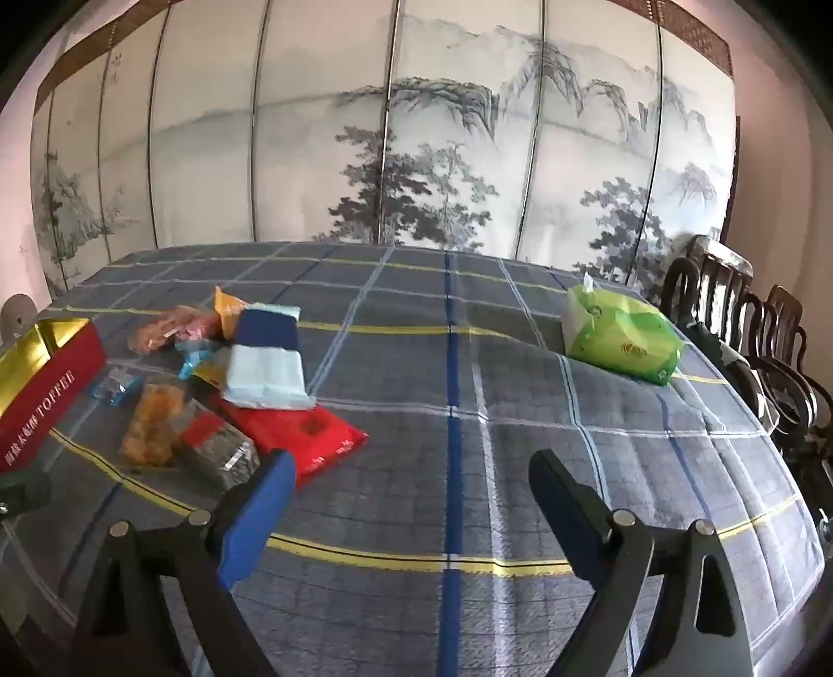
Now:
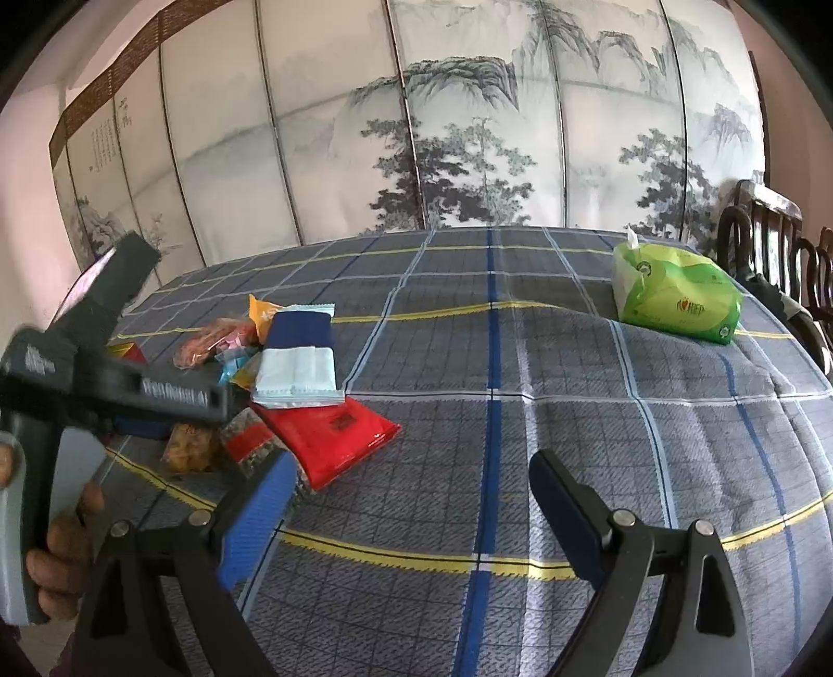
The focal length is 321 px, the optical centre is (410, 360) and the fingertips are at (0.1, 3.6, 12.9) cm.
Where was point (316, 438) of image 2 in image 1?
[285, 440]
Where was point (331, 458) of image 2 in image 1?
[302, 461]
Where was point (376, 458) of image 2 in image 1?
[344, 463]
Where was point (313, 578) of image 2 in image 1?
[290, 578]
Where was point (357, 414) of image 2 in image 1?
[326, 420]
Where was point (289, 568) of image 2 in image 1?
[265, 570]
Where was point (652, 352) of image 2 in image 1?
[595, 386]
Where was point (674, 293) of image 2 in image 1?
[621, 337]
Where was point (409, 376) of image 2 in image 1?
[372, 387]
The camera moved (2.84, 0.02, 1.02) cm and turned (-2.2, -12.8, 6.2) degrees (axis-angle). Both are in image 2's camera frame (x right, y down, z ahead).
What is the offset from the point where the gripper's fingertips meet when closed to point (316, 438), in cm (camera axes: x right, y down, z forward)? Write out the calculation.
Match in image 1: (285, 440)
Lens distortion: small
Without the rotation = (285, 440) rotated by (2.2, 12.8, -6.2) degrees = (371, 431)
Disparity in x = 371 - 316 = 55 px
Pixels from centre = 371 - 410 = -39 px
Depth = (focal length * move right - pixels from centre * move ahead) / disparity = (321 * 2.84 - (-39) * 1.02) / 55 = (911.64 - (-39.78)) / 55 = 951.42 / 55 = 17.3 cm
Right of the camera ≈ -5.3 cm
Down from the camera ≈ 4.4 cm
From the fingertips = (right, down, depth) - fingertips = (-5.3, 4.4, 17.3) - (0.1, 3.6, 12.9) = (-5.4, 0.8, 4.4) cm
Between the fingers? no
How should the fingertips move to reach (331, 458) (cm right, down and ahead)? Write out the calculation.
Match in image 1: (302, 461)
Lens distortion: small
Without the rotation = (302, 461) rotated by (2.2, 12.8, -6.2) degrees = (388, 450)
Disparity in x = 388 - 331 = 57 px
Pixels from centre = 388 - 410 = -22 px
Depth = (focal length * move right - pixels from centre * move ahead) / disparity = (321 * 2.84 - (-22) * 1.02) / 57 = (911.64 - (-22.44)) / 57 = 934.08 / 57 = 16.4 cm
Right of the camera ≈ -4.2 cm
Down from the camera ≈ 5.3 cm
From the fingertips = (right, down, depth) - fingertips = (-4.2, 5.3, 16.4) - (0.1, 3.6, 12.9) = (-4.3, 1.7, 3.5) cm
Between the fingers? no
